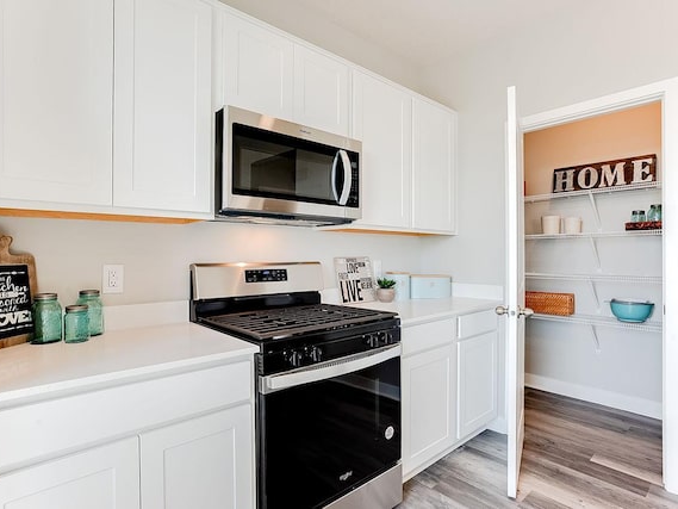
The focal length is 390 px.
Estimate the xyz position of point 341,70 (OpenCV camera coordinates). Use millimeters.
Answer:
(10, -974, 2093)

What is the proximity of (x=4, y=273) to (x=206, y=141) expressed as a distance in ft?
2.77

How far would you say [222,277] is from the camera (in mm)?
1890

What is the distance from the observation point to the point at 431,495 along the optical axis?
202cm

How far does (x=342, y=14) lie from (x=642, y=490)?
3146mm

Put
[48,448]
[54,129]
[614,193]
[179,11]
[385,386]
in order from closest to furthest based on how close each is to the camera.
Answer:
1. [48,448]
2. [54,129]
3. [179,11]
4. [385,386]
5. [614,193]

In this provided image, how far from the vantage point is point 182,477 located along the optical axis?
121cm

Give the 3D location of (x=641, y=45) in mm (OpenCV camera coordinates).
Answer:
(1658, -1145, 2225)

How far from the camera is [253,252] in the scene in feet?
6.81

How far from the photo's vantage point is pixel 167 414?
117 centimetres

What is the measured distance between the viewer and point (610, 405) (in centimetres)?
323

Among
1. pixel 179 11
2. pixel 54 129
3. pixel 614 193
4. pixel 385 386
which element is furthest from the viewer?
pixel 614 193

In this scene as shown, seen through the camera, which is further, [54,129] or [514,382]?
[514,382]

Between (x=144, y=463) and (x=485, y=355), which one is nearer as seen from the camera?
(x=144, y=463)

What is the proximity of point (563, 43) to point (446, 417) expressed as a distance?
93.8 inches

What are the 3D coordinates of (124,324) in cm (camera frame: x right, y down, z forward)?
(-90, 29, 161)

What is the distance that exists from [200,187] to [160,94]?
365 mm

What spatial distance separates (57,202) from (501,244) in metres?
2.50

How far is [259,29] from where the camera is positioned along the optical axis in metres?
1.73

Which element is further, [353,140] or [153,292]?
[353,140]

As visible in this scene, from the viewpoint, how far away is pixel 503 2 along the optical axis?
7.77ft

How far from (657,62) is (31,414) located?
310 cm

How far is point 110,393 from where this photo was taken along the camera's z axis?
1.07 meters
